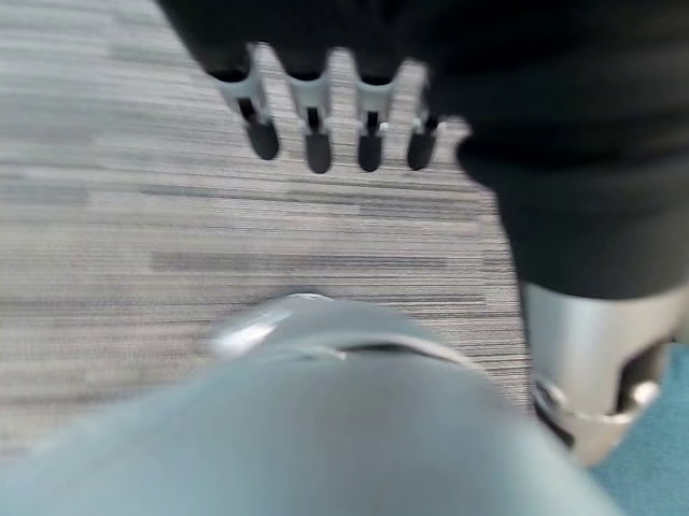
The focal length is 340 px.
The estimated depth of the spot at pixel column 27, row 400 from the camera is 18.8in.
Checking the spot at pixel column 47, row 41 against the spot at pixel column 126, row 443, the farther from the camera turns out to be the spot at pixel column 47, row 41.
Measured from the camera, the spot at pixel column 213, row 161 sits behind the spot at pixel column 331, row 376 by 14.6in.
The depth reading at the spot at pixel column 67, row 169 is 20.7in.
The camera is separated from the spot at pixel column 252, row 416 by 6.8in.
